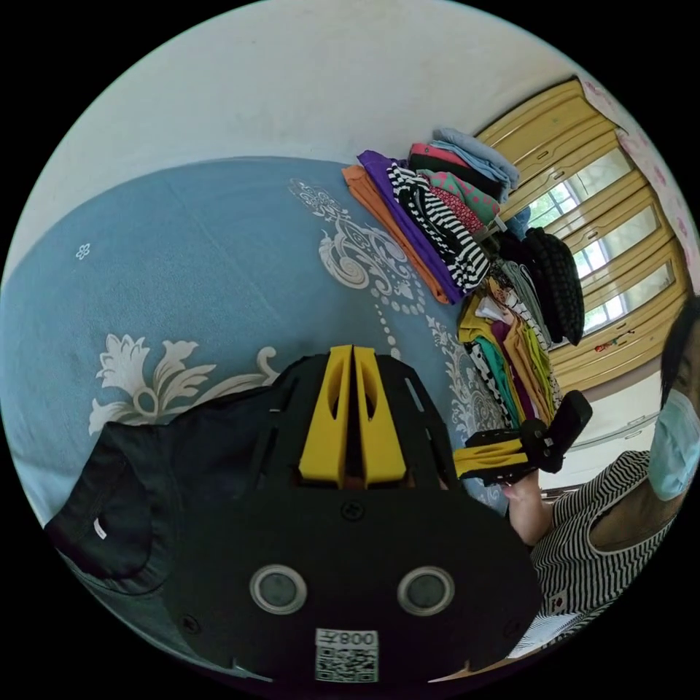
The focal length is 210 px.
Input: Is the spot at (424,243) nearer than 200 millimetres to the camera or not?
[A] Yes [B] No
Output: [B]
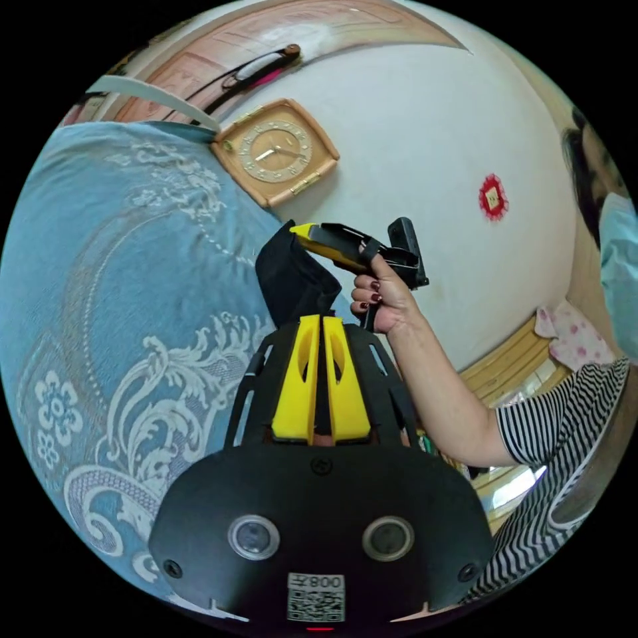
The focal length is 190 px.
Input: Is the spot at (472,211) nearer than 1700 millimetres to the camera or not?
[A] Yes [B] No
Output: [A]
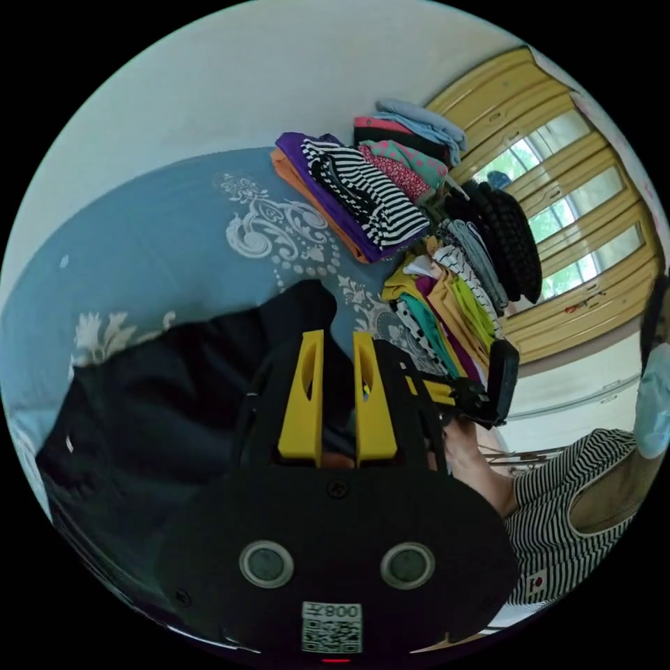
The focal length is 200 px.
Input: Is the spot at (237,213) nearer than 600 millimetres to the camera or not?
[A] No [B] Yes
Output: [B]
